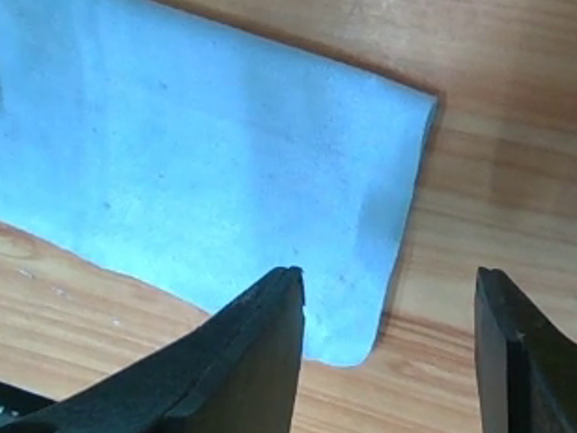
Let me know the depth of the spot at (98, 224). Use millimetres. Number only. 202
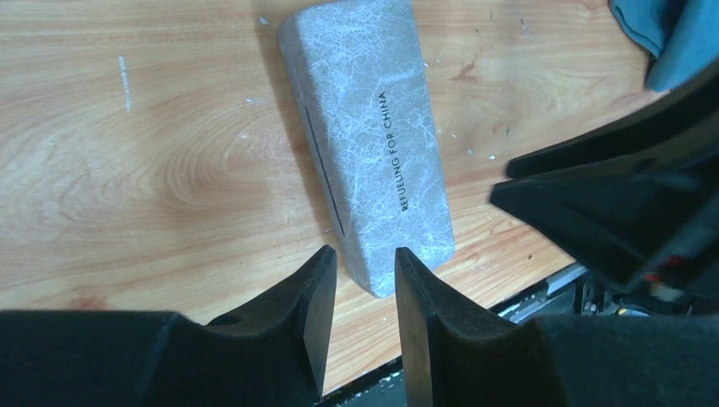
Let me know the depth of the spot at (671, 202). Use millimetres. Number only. 149
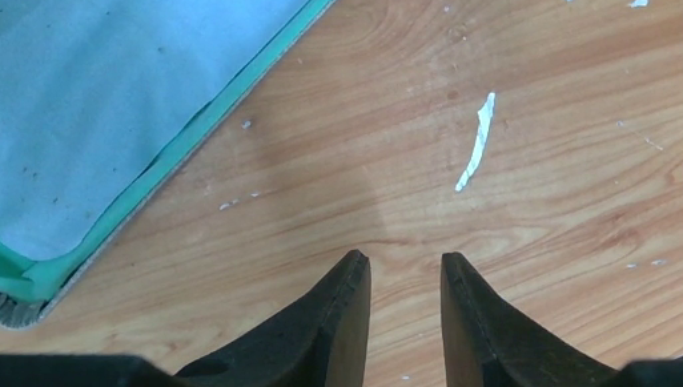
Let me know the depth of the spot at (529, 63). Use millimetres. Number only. 181
